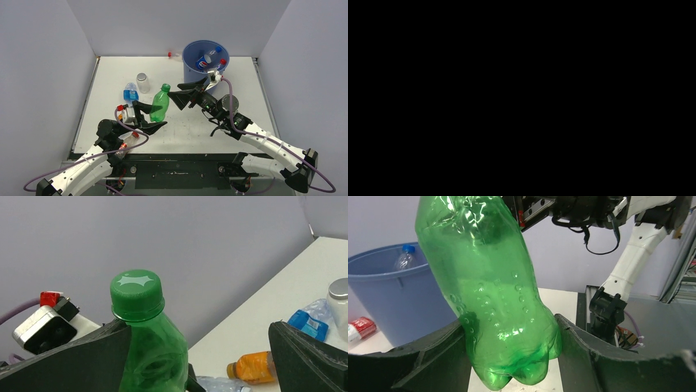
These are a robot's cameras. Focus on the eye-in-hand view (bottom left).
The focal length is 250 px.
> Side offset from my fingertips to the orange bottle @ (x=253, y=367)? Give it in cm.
Around 11.0 cm right.
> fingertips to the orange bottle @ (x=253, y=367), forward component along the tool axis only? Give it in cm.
The orange bottle @ (x=253, y=367): 14.7 cm.
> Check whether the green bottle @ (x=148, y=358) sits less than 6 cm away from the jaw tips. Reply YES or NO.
YES.
